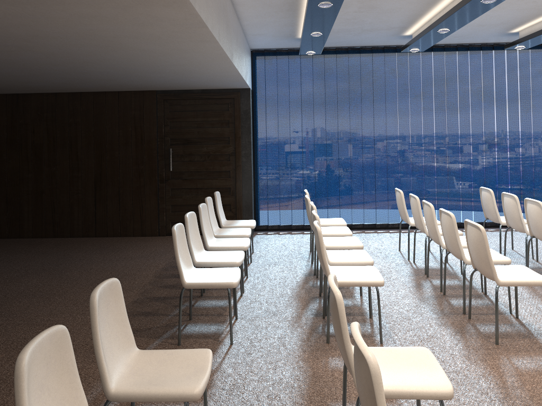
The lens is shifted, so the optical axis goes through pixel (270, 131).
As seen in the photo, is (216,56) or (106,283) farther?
(216,56)

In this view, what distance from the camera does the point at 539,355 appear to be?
3.36 m

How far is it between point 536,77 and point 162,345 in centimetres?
729

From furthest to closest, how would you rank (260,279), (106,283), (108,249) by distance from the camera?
(108,249), (260,279), (106,283)

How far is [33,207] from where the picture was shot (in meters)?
7.84

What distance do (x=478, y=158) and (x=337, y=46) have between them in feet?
10.0

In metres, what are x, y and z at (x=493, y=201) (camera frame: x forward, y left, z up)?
(6.00, -2.88, -0.90)

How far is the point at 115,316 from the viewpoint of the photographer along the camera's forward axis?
2430 mm

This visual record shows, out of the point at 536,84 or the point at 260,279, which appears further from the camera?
the point at 536,84

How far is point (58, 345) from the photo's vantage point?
1815 mm

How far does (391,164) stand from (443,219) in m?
3.53

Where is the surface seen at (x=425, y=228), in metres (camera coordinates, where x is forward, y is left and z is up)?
(5.41, -1.81, -1.13)

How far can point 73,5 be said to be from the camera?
2.87 meters

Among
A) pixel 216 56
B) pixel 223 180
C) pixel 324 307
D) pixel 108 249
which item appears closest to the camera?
pixel 324 307

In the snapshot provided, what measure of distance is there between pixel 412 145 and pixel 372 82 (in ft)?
4.15

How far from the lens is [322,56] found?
7995 millimetres

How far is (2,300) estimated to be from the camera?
476 centimetres

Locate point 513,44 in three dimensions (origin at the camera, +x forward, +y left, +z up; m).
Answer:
(6.94, -3.63, 1.30)

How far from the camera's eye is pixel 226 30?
462 centimetres

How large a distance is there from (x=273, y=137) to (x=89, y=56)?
3.93 meters

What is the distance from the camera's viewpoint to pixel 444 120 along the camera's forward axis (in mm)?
7921

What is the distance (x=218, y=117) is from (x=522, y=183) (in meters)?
5.25

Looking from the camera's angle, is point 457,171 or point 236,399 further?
point 457,171
